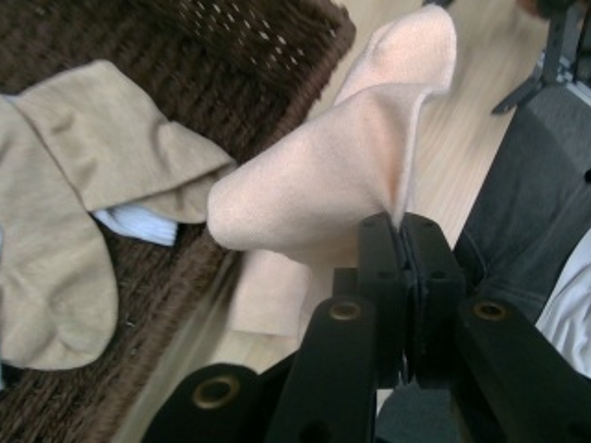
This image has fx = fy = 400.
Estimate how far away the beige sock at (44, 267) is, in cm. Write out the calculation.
Real size: about 14.3 cm
Edges: (23, 116), (59, 369)
Size in the image = sqrt((59 - 23)^2 + (369 - 116)^2) = 256 px
Depth = focal length * real size / size in the image = 400 * 14.3 / 256 = 22.3 cm
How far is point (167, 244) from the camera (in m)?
0.25
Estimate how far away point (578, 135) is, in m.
1.24
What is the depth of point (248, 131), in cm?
28.4
